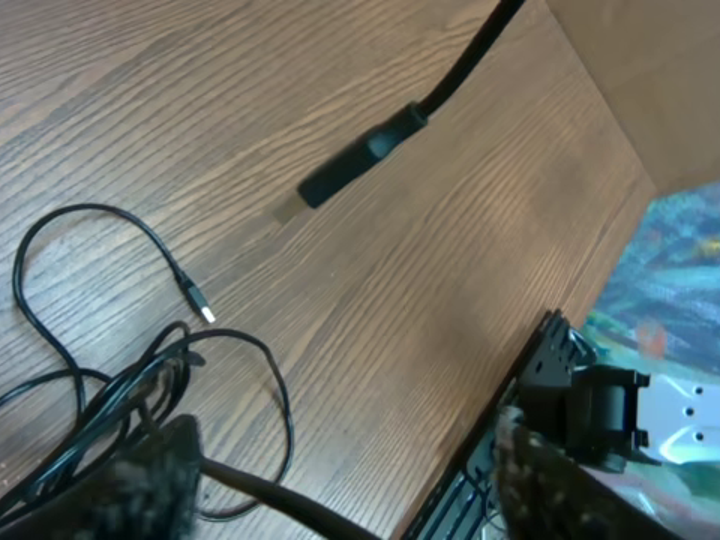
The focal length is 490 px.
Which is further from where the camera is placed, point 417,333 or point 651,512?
point 651,512

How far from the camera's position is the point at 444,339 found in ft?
1.731

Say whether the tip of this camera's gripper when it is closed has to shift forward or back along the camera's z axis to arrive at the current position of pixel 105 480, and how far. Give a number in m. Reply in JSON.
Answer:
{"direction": "back", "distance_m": 0.029}

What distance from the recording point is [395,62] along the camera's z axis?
572 millimetres

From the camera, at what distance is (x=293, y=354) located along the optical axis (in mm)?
432

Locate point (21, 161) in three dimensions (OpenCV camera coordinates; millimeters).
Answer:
(-247, -79, 351)

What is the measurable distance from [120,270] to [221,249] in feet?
0.266

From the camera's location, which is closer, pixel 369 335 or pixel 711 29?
pixel 369 335

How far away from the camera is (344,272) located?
47.8 centimetres

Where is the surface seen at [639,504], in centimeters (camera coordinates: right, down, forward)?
(85.6, 71.8, 148.0)

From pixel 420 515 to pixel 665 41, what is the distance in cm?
73.6

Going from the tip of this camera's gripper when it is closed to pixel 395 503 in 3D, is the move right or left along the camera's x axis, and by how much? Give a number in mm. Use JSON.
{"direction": "right", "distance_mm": 35}

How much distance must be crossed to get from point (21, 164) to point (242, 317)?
0.198 meters

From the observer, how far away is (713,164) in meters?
0.774

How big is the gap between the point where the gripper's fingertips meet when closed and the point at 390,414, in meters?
0.394

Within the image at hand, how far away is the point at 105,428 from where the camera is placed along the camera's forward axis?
1.120 feet

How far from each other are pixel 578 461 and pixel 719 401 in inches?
4.59

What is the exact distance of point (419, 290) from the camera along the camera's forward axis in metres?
0.522

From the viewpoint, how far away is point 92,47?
39.4 cm

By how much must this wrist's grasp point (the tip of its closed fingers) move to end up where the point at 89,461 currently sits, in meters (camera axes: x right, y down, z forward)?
(-0.187, 0.099, 0.240)

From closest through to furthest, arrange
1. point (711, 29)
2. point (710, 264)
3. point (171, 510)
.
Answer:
point (171, 510) → point (711, 29) → point (710, 264)

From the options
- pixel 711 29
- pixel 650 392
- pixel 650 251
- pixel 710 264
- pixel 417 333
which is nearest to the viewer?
pixel 650 392

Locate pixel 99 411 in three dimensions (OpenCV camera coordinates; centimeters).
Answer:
(-18.5, 10.1, 34.2)

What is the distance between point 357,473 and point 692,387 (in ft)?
0.923

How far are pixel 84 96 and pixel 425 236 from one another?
0.346m

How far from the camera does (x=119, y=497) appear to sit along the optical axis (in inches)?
2.51

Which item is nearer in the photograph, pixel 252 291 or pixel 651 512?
pixel 252 291
